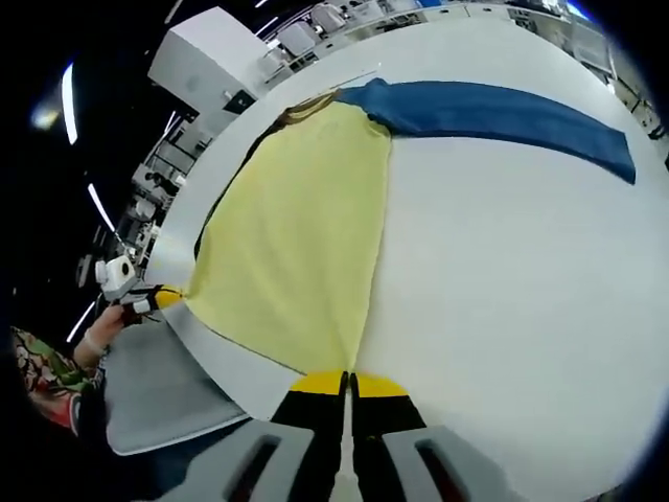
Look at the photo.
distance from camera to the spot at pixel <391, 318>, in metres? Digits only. 0.129
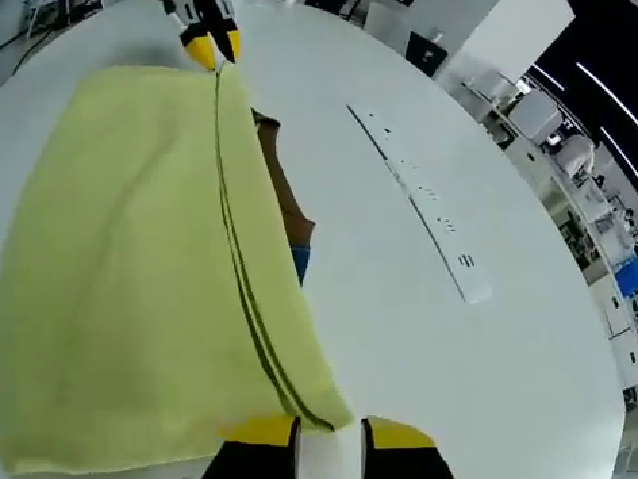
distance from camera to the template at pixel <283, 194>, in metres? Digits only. 0.198
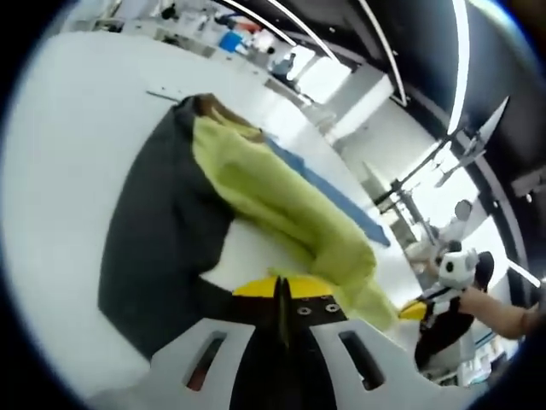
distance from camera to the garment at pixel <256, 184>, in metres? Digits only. 0.162
